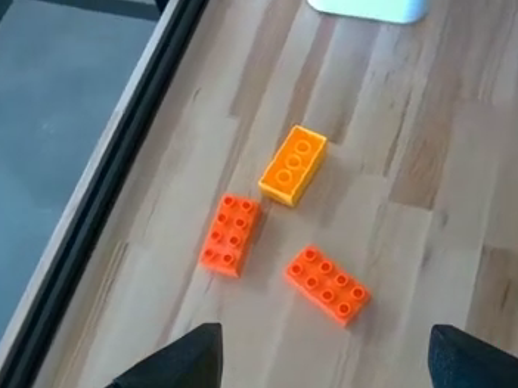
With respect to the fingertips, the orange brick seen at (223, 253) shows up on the left side of the frame.
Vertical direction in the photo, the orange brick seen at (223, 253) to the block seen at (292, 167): up.
